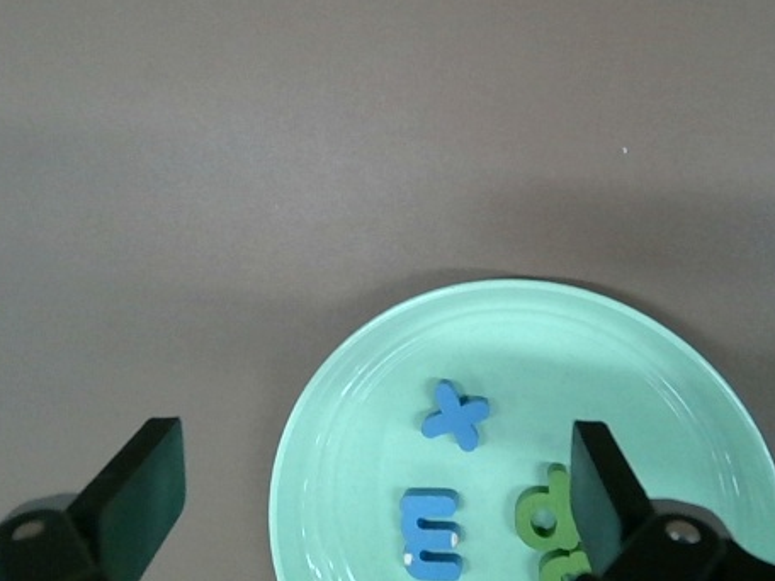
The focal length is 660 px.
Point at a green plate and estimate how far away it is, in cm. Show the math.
Pixel: (558, 354)
Opposite edges: (281, 444), (763, 444)
Apparent size = 763 - 281 = 482 px
True size: about 18.7 cm
Distance from the camera = focal length * true size / apparent size = 660 * 18.7 / 482 = 25.6 cm
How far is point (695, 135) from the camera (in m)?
0.271
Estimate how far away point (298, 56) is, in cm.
29.8
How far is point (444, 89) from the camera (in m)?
0.287
